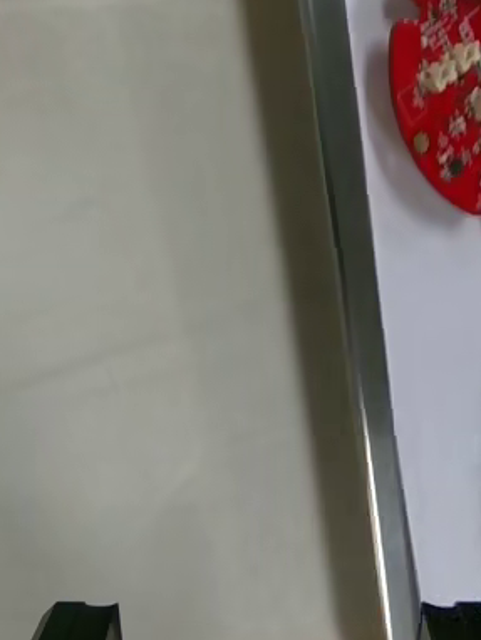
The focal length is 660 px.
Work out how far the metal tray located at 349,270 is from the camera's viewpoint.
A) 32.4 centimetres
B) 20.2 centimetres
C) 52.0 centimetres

B

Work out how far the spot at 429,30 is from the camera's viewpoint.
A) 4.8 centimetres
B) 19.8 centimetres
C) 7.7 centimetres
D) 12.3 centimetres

B

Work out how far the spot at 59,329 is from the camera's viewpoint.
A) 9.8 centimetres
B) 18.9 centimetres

B

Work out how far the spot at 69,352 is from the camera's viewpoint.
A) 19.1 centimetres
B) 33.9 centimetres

A

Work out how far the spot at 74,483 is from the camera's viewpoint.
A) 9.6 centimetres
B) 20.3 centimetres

B

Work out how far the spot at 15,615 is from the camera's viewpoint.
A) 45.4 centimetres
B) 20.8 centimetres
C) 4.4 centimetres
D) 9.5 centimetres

B

